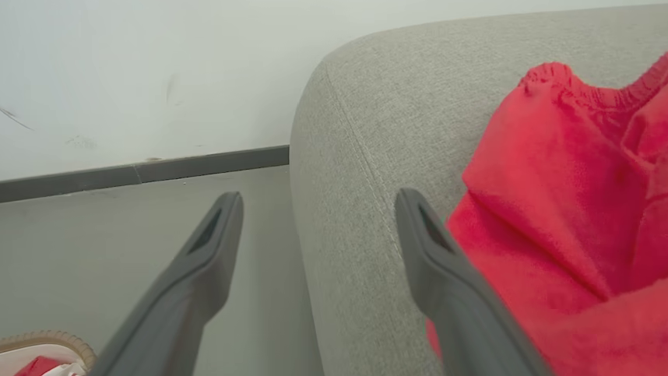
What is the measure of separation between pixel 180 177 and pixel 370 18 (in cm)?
47.2

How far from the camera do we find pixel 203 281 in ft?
0.260

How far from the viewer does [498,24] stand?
38.3 centimetres

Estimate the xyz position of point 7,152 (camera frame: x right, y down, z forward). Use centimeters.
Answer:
(-61.0, -6.8, 66.2)

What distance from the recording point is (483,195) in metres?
0.176

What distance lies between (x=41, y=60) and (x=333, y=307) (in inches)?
24.86

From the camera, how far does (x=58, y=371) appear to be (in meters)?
0.345

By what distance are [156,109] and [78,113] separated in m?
0.135

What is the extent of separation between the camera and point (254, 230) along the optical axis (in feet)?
2.287

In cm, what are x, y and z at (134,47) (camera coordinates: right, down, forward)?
(-32.0, -22.7, 60.5)

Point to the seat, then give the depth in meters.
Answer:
(376,104), 0.306 meters

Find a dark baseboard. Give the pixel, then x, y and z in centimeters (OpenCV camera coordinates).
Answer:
[110, 180], at (-45.4, -1.7, 74.5)

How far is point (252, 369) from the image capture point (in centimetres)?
50.6

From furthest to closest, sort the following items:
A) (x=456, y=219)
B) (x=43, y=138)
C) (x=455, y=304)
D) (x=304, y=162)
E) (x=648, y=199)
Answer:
(x=43, y=138) → (x=304, y=162) → (x=456, y=219) → (x=648, y=199) → (x=455, y=304)

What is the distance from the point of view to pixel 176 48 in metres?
0.622

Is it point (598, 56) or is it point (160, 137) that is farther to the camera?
point (160, 137)

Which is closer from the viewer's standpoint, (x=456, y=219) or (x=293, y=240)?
(x=456, y=219)

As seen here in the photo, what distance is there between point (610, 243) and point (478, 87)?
0.534 feet

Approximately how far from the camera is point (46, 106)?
0.628 metres
